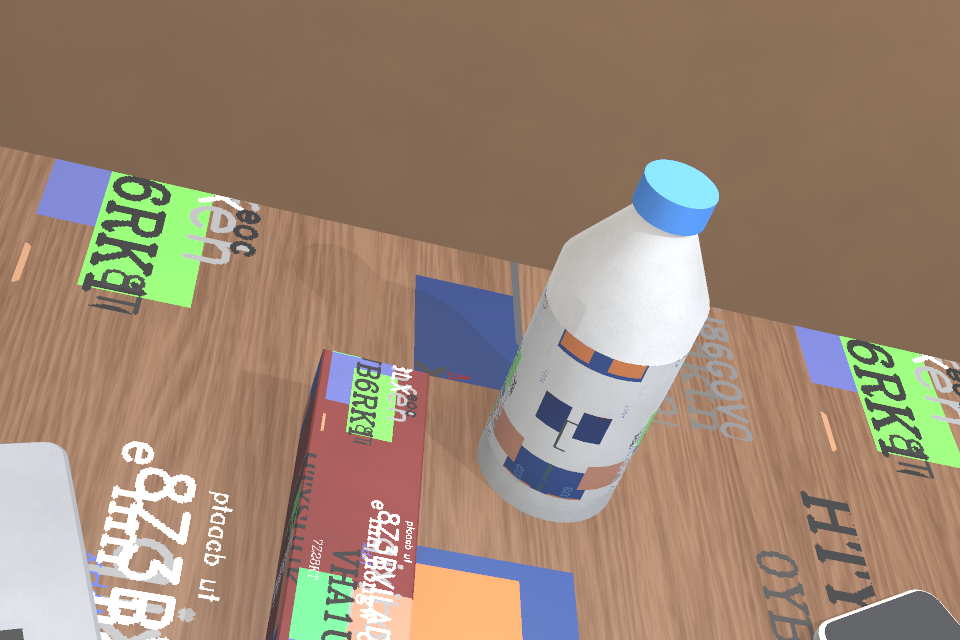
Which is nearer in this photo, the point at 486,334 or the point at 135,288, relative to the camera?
the point at 135,288

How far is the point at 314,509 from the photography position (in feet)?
1.661

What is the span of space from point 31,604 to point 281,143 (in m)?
0.325

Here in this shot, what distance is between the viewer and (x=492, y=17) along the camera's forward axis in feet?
2.265

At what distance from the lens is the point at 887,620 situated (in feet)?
1.959

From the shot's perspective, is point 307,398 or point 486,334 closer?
point 307,398

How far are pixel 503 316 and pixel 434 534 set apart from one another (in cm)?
15.4

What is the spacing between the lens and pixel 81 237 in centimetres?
64.3

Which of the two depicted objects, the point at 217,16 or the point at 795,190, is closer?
the point at 217,16

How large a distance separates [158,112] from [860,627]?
0.427m

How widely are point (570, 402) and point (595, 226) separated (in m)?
0.071

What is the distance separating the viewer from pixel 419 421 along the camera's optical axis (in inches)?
21.93

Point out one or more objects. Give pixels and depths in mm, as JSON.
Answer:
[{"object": "bottle", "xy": [602, 350], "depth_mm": 536}]

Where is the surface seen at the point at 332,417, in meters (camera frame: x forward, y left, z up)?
(0.544, 0.058, -0.038)

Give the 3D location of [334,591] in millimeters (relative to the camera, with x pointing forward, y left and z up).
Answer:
(481, 50, -94)

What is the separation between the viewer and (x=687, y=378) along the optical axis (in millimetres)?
699

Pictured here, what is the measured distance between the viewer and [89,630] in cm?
47.6

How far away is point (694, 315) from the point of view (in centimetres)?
53.8
